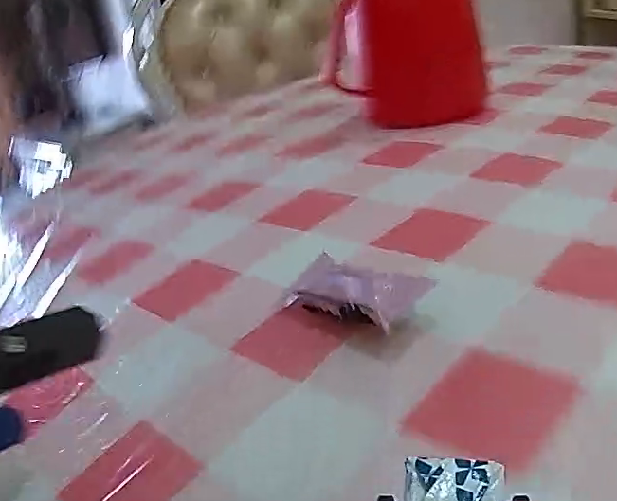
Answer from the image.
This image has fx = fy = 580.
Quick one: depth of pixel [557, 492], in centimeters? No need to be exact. 17 cm.
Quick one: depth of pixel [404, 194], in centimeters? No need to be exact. 42 cm.
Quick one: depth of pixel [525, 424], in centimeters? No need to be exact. 20 cm.
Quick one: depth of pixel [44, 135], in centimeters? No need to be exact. 400 cm.
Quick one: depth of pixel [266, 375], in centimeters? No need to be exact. 27 cm.
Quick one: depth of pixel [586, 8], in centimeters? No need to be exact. 104 cm.
